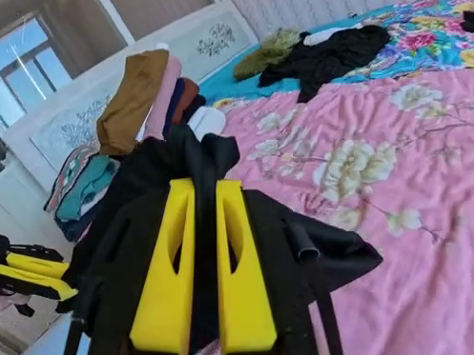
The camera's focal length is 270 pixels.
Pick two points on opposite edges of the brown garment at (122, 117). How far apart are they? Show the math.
Real size ≈ 36.6 cm
Endpoints: (107, 155), (151, 50)
Size in the image = √((151 − 107)² + (155 − 50)²) = 114 px
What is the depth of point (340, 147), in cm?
55.4
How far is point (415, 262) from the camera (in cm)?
27.3
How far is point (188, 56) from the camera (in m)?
1.753
